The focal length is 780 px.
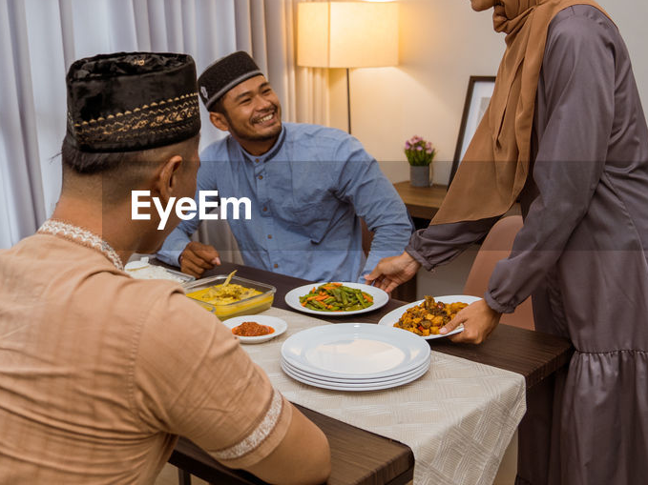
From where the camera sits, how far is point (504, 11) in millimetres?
1789

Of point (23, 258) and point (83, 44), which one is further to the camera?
point (83, 44)

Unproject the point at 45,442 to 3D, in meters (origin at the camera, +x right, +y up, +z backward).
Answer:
(-0.33, -0.24, -0.92)

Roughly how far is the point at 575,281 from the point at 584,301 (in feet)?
0.15

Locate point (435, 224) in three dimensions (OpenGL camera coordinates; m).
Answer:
(0.28, 0.05, -1.95)

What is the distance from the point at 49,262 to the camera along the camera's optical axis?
0.99m

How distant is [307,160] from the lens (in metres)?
2.72

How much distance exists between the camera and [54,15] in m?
2.98

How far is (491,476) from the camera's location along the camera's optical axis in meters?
1.48

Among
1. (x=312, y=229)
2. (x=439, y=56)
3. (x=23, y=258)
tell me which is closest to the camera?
(x=23, y=258)

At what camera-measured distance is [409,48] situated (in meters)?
3.89

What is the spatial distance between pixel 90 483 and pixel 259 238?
1.91 meters

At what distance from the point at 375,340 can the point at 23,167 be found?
191 centimetres

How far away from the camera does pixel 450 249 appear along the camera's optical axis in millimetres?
1952

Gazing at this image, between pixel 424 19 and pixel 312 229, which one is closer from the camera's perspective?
pixel 312 229

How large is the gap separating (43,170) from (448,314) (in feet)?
6.51

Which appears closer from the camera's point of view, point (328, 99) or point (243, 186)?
point (243, 186)

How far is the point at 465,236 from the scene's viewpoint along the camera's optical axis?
76.3 inches

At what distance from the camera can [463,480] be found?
1411mm

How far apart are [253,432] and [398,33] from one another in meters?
3.14

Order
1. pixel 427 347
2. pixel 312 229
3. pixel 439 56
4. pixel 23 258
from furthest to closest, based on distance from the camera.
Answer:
pixel 439 56 > pixel 312 229 > pixel 427 347 > pixel 23 258

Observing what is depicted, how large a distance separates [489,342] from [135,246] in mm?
896

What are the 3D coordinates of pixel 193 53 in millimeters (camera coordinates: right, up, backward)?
(-598, 865, -3509)
